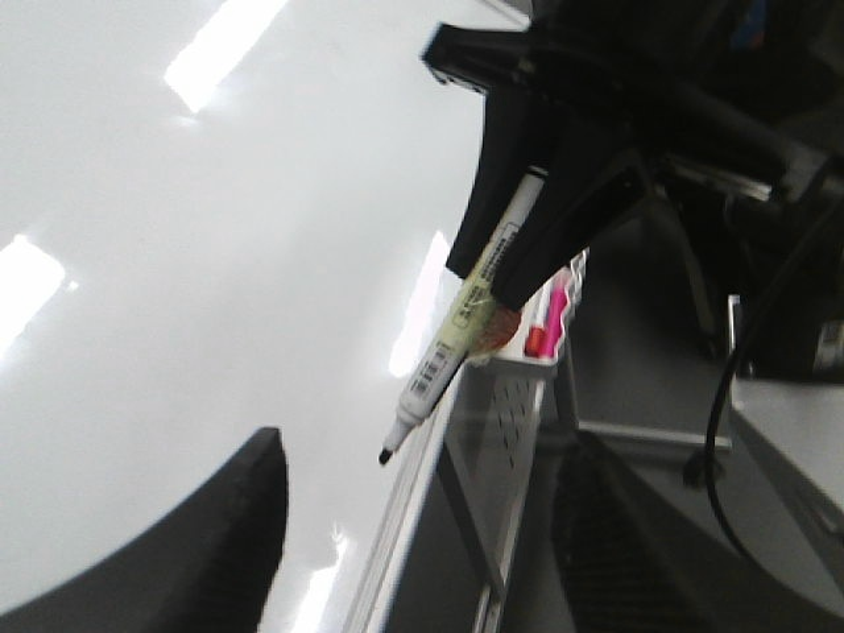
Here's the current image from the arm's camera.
Relative to my fingers, the marker at [472, 306] is on my right.
In the gripper's forward direction, the gap from the tips to the marker at [472, 306] measures 11.3 cm.
